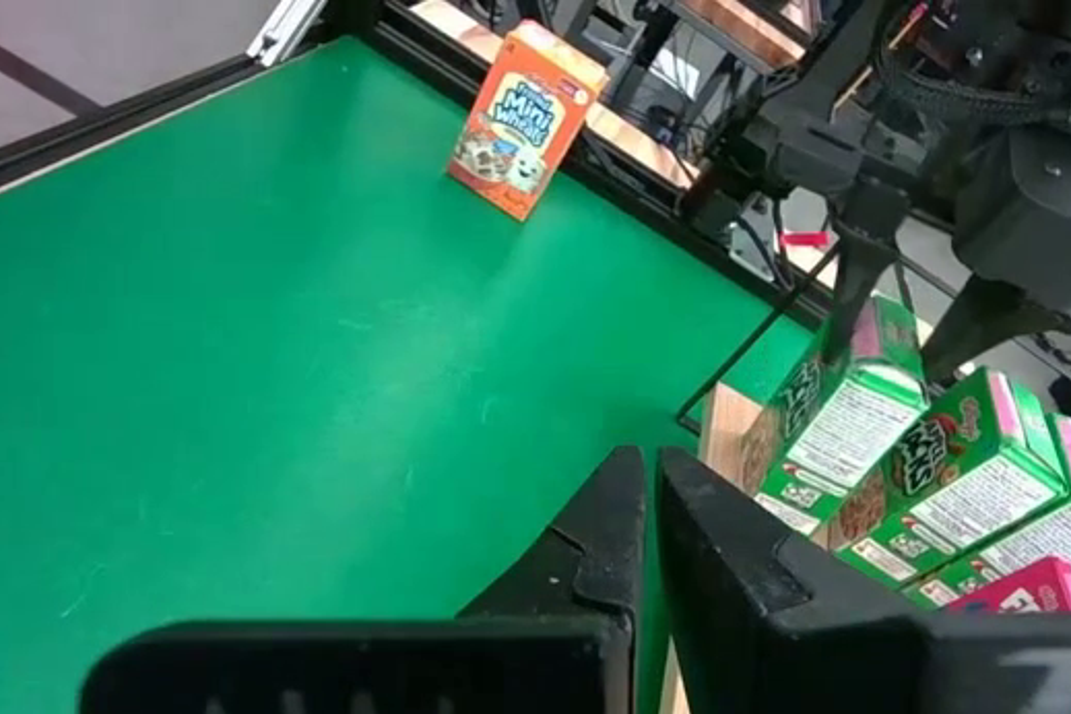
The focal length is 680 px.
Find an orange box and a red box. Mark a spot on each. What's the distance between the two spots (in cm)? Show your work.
Orange box: pixel (545, 81), depth ≈ 46.6 cm
Red box: pixel (1049, 587), depth ≈ 26.8 cm
Gap in the image plane ≈ 36.1 cm
Depth gap = 46.6 - 26.8 = 19.8 cm
Total distance = sqrt(gap in the image plane^2 + depth gap^2) = sqrt(36.1^2 + 19.8^2) = 41.2 cm
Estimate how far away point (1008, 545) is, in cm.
34.6
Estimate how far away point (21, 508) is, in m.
0.253
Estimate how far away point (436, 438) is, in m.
0.366
